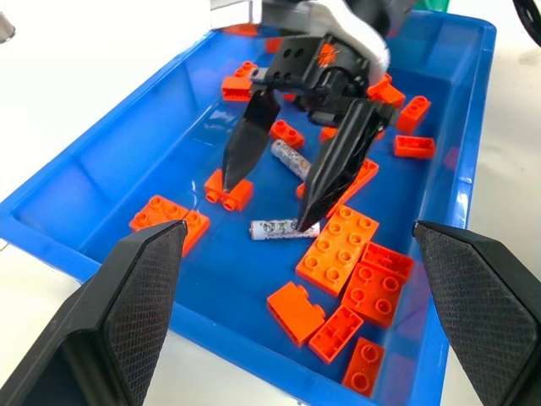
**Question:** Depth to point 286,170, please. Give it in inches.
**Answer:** It's roughly 10.3 in from the lens.

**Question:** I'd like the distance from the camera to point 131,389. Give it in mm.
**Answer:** Around 64 mm.

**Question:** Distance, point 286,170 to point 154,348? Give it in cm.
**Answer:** Looks like 19.9 cm.

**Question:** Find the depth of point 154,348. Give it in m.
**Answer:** It's roughly 0.074 m from the lens.

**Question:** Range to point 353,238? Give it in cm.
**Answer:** 21.3 cm, roughly.

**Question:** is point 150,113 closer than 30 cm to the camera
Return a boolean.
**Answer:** true

